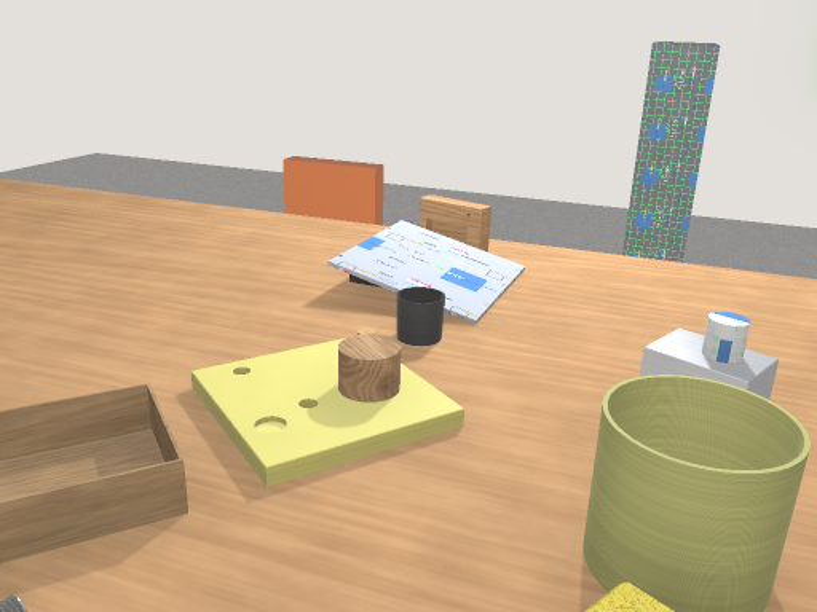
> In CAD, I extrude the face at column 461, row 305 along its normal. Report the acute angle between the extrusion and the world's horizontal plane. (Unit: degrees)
78
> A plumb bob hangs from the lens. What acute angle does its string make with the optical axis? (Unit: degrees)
69
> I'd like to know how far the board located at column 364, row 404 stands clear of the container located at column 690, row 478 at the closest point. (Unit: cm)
10.6
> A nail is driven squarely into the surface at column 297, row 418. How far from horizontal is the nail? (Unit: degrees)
90
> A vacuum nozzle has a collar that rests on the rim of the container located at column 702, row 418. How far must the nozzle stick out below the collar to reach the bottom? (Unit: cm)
7.3
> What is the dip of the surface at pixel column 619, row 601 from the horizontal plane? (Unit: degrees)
1
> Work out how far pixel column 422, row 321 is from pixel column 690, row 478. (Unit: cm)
29.2
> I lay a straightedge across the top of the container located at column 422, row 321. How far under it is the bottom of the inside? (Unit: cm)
3.1
